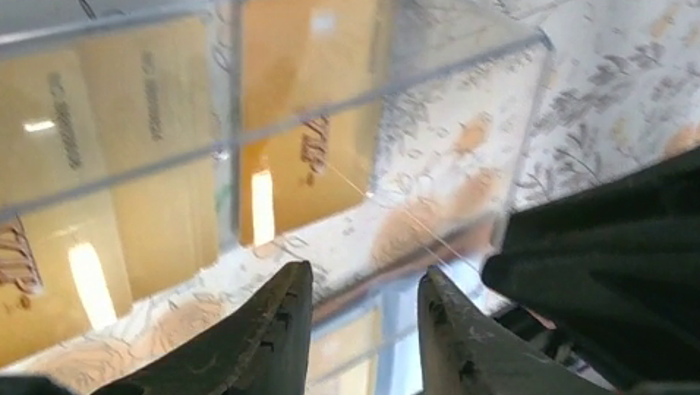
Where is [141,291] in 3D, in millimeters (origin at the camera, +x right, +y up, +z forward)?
(-65, -30, 199)

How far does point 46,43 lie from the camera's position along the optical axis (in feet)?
0.480

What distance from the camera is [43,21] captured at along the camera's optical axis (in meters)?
0.144

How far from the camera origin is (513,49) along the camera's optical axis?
25.8 cm

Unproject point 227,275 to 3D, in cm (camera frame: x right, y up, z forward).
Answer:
(-4.4, -2.8, 22.8)

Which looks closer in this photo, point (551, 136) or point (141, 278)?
point (141, 278)

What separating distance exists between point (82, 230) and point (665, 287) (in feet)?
0.518

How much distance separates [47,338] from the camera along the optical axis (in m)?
0.180

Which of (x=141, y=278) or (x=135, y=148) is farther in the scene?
(x=141, y=278)

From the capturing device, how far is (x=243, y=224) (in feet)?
0.713

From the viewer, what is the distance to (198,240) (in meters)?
0.208

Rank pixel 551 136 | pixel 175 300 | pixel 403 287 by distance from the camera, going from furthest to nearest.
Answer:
pixel 551 136 > pixel 403 287 > pixel 175 300

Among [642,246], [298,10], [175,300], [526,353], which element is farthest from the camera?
[175,300]

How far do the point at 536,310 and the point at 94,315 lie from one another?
0.431 ft

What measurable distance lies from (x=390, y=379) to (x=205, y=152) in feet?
0.601

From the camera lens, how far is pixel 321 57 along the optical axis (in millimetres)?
199

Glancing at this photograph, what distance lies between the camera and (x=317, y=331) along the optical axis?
0.269 meters

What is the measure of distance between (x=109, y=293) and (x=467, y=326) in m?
0.127

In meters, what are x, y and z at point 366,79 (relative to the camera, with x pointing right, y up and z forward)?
(0.006, 0.040, 0.216)

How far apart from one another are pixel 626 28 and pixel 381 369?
0.208 metres

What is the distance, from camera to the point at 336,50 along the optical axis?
20.0cm

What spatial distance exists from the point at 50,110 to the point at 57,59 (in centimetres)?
1.3
